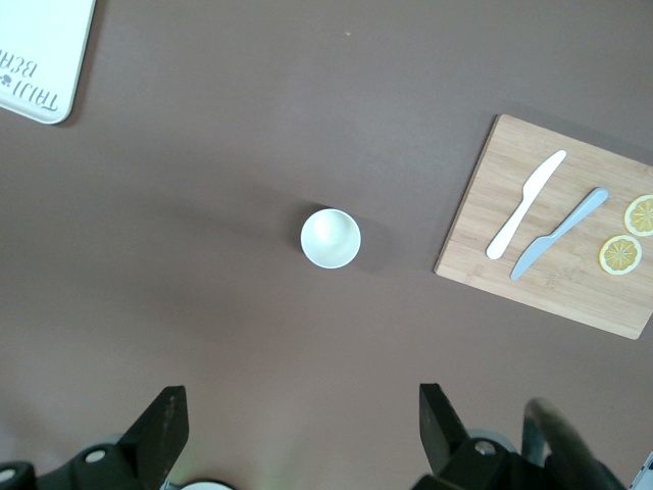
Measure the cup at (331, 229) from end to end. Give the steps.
True span ≈ 8.4 cm
Opposite edges: (331, 208), (331, 267)
Span in pixels = 267 - 208 = 59 px
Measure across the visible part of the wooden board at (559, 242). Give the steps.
True span ≈ 23.9 cm
Opposite edges: (537, 307), (594, 147)
Span in pixels = √((594 - 537)² + (307 - 147)²) = 170 px
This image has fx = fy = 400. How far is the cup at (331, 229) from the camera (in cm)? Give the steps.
Distance = focal length × true span / span in pixels = 400 × 8.4 / 59 = 56.9 cm
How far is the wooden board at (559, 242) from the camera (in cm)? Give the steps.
Distance = focal length × true span / span in pixels = 400 × 23.9 / 170 = 56.2 cm
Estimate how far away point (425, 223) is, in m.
0.573
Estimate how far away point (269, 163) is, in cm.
55.9
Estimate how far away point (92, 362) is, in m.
0.636
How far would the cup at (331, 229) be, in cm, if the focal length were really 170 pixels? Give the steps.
Distance = focal length × true span / span in pixels = 170 × 8.4 / 59 = 24.2 cm
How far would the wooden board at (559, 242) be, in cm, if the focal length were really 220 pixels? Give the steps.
Distance = focal length × true span / span in pixels = 220 × 23.9 / 170 = 30.9 cm
